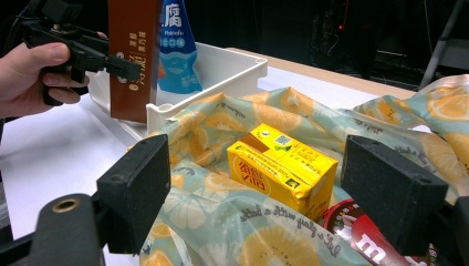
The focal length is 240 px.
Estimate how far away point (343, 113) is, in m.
0.230
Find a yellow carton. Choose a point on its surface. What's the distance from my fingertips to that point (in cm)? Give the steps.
Where the fingertips would meet: pixel (253, 146), depth ~ 11.2 cm
Yellow carton: pixel (278, 165), depth ~ 15.0 cm
Ahead = object depth - fingertip depth = 15.0 - 11.2 = 3.8 cm
Right of the fingertips ~ 1.9 cm
Down from the fingertips ~ 1.4 cm
Total distance = sqrt(ahead**2 + right**2 + down**2) = sqrt(3.8**2 + 1.9**2 + 1.4**2) = 4.5 cm
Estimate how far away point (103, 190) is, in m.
0.063
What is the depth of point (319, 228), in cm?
11.7
